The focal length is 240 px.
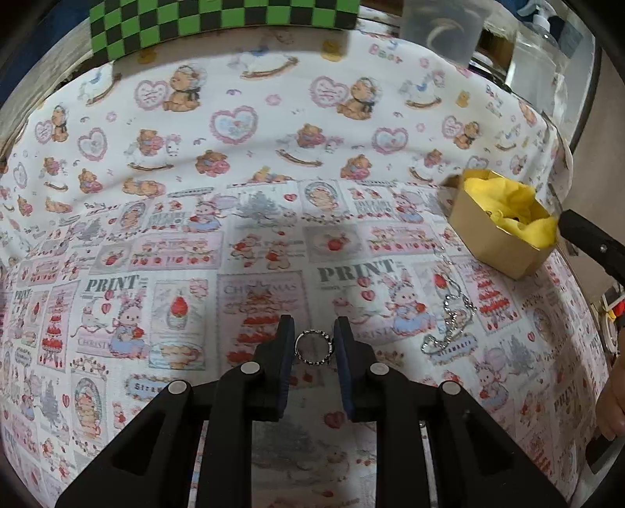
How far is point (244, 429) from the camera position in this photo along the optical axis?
1.97 inches

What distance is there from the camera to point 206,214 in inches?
6.92

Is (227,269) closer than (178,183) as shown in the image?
Yes

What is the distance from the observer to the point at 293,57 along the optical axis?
120 millimetres

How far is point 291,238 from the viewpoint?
16.9 centimetres

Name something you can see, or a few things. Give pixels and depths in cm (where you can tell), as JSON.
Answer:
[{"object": "silver chain", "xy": [449, 317]}, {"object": "small silver ring", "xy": [315, 347]}, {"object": "printed cloth", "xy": [156, 242], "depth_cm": 15.2}]

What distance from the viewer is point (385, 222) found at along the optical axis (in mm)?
189

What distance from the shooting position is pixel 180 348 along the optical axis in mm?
111

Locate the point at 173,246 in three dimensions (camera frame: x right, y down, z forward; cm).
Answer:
(-9.9, -1.0, 15.2)

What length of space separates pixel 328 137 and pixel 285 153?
39 mm

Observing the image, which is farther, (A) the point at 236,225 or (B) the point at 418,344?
(A) the point at 236,225

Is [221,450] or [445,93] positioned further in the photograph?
[445,93]

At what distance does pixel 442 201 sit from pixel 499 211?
67mm

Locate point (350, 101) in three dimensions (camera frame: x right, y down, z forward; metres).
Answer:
(0.031, -0.122, 0.153)

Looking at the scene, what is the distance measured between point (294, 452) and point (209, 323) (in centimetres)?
8.3

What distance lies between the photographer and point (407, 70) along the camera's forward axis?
5.24 inches

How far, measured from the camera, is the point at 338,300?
5.62 inches

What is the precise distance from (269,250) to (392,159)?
0.480ft
